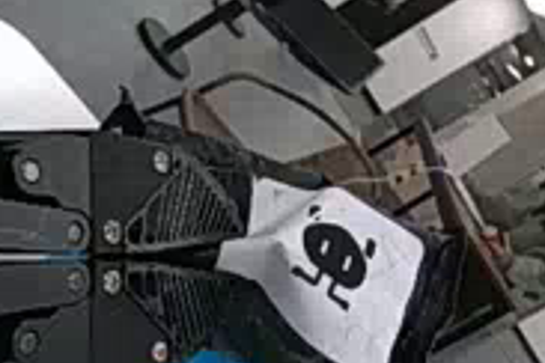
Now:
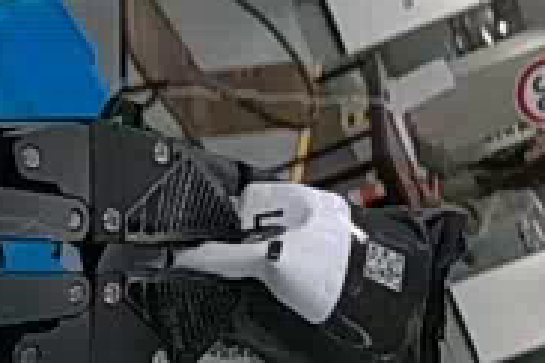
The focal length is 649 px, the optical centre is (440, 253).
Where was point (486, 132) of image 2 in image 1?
[537, 170]
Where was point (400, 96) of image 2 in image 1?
[456, 157]
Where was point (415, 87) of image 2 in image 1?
[469, 146]
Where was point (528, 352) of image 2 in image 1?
out of view
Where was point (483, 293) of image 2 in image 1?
out of view
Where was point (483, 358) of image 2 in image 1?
out of view
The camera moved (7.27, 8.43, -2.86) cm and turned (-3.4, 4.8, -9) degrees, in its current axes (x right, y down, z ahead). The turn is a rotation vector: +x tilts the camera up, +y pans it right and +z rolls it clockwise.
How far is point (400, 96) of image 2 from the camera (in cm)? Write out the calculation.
In image 1: (456, 157)
Lens distortion: small
Corrected for the turn = (456, 157) rotated by (3.4, -4.8, 9) degrees = (420, 117)
Parallax in y = 117 - 96 = 21 px
Pixels from centre = 117 - 253 = -136 px
Depth = (focal length × move down - pixels from centre × move ahead) / parallax = (649 × 8.43 - (-136) × (-2.86)) / 21 = (5471.07 - 388.96) / 21 = 5082.11 / 21 = 242.0 cm
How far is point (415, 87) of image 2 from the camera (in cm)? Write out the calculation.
In image 1: (469, 146)
Lens distortion: small
Corrected for the turn = (469, 146) rotated by (3.4, -4.8, 9) degrees = (434, 108)
Parallax in y = 108 - 87 = 21 px
Pixels from centre = 108 - 253 = -145 px
Depth = (focal length × move down - pixels from centre × move ahead) / parallax = (649 × 8.43 - (-145) × (-2.86)) / 21 = (5471.07 - 414.7) / 21 = 5056.37 / 21 = 240.8 cm
